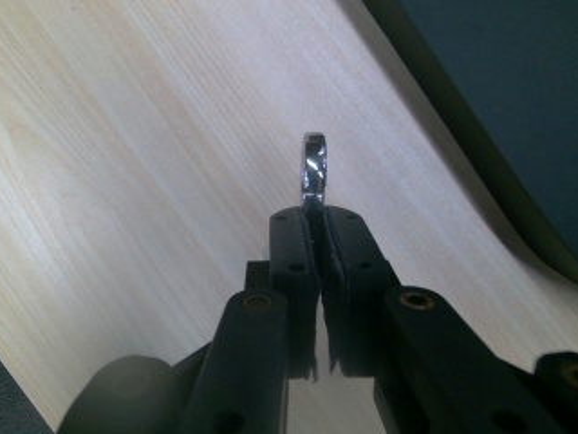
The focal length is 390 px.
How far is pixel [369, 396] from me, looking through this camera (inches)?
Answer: 6.6 in
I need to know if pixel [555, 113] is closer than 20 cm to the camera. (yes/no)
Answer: yes
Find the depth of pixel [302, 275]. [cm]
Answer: 8.0 cm
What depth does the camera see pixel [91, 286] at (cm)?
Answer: 17.0 cm
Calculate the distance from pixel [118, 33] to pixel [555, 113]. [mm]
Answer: 177 mm
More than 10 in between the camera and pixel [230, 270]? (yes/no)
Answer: no
